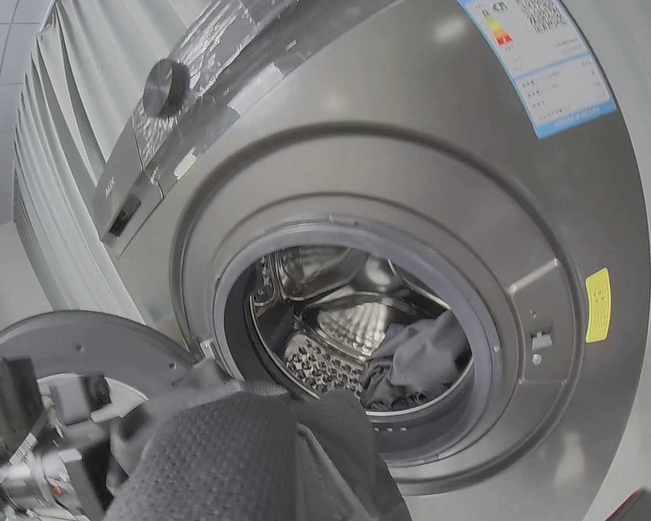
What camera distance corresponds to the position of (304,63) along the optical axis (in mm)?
160

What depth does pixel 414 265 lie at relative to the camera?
190mm

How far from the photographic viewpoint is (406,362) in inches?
13.37

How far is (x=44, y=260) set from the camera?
4.616 feet

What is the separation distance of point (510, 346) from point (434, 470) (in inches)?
7.59

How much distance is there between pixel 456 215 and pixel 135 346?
37.4cm

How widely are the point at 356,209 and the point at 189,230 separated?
183 mm

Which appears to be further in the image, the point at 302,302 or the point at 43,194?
the point at 43,194

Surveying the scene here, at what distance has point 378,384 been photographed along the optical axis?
381mm

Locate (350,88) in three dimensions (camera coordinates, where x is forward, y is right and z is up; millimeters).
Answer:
(159, 20, 112)

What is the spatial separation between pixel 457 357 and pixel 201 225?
346 millimetres

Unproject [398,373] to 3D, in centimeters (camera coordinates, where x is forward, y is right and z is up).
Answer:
(33.6, 10.3, -14.9)

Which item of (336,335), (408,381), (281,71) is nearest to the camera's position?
(281,71)

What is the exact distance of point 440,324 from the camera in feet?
1.158

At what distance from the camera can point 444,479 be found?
0.250 metres

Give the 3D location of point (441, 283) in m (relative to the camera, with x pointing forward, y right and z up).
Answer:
(0.187, 0.084, -0.015)

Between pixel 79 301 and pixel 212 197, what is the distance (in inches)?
78.83

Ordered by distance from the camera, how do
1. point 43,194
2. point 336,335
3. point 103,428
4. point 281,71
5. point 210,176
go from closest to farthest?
1. point 103,428
2. point 281,71
3. point 210,176
4. point 336,335
5. point 43,194

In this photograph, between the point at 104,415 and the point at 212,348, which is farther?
the point at 212,348

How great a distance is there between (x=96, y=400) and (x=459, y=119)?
0.292 metres

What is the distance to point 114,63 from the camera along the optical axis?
2.466 feet

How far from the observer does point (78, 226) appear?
106.8 centimetres

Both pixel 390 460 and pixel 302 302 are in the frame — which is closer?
pixel 390 460
